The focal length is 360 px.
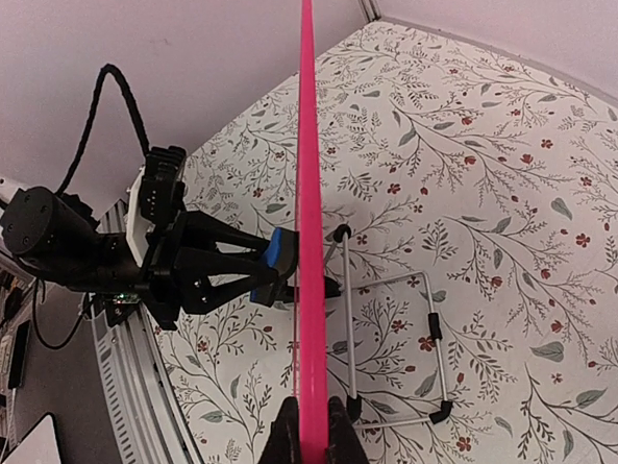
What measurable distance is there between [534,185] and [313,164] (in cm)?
35.5

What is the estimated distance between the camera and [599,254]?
0.920 ft

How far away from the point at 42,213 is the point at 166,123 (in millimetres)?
517

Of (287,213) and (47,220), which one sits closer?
(47,220)

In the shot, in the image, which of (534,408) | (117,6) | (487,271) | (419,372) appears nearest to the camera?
(534,408)

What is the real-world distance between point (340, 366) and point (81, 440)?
0.431 meters

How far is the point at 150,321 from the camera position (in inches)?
18.84

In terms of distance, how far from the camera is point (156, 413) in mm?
388

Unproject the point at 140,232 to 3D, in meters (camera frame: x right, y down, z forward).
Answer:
(-0.125, 0.000, 0.243)

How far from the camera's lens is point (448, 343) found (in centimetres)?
31.0

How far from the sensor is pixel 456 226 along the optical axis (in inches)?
14.58

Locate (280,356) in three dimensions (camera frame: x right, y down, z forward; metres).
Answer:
(-0.031, 0.136, 0.373)

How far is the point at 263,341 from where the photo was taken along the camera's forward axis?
392mm

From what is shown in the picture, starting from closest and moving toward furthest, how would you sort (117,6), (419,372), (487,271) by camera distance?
(419,372)
(487,271)
(117,6)

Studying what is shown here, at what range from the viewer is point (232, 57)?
66.5cm

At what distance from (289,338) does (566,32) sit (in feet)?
1.876

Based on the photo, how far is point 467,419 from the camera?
0.867 ft

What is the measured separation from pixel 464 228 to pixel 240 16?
1.930 ft

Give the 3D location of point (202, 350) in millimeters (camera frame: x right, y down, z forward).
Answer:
(-133, 149, 416)

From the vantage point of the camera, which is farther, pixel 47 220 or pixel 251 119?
pixel 251 119

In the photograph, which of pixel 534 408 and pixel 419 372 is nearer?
pixel 534 408

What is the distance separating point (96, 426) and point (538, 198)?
667 mm

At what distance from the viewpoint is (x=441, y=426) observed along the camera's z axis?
10.66 inches
